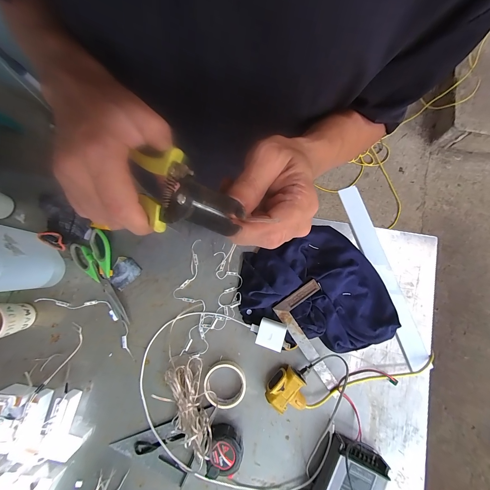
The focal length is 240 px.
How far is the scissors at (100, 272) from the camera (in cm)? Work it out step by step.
Edge pixels: (69, 247), (129, 323)
Real size across the line of sight: about 21.8 cm
Size in the image = sqrt((129 - 69)^2 + (323 - 247)^2) = 97 px
Depth = focal length * real size / size in the image = 240 * 21.8 / 97 = 53.9 cm
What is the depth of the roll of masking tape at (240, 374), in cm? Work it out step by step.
Edge pixels: (224, 360), (224, 409)
Real size across the line of sight: about 10.5 cm
Size in the image = 409 - 360 = 49 px
Depth = focal length * real size / size in the image = 240 * 10.5 / 49 = 51.4 cm
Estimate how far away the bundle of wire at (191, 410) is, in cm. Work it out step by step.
Edge pixels: (186, 355), (201, 466)
Real size across the line of sight: about 23.2 cm
Size in the image = sqrt((201 - 186)^2 + (466 - 355)^2) = 112 px
Depth = focal length * real size / size in the image = 240 * 23.2 / 112 = 49.7 cm
